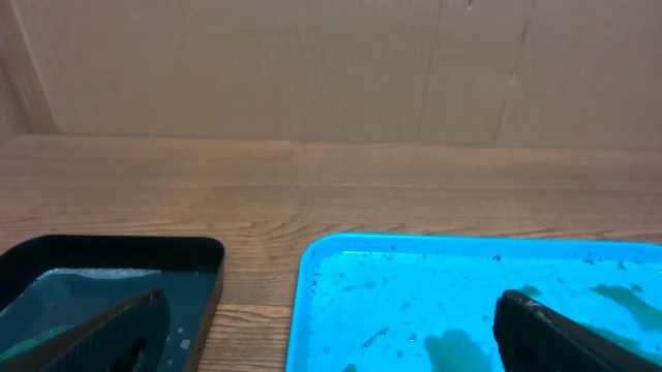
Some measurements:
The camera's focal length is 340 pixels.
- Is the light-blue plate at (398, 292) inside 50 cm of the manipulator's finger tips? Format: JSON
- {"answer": true}
